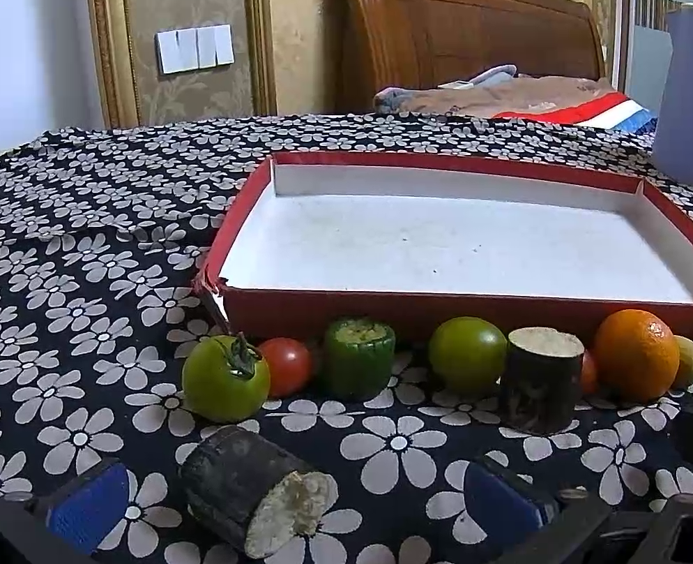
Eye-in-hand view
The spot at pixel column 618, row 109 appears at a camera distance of 165.3 cm.
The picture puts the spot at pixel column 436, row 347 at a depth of 21.9 cm.
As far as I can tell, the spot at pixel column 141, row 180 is 48.5 cm from the camera.
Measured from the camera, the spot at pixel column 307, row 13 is 120.5 cm away.
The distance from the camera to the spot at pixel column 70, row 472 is 16.7 cm.
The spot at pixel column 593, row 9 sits 233.4 cm from the camera.
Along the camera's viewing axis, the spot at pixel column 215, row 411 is 18.8 cm out.
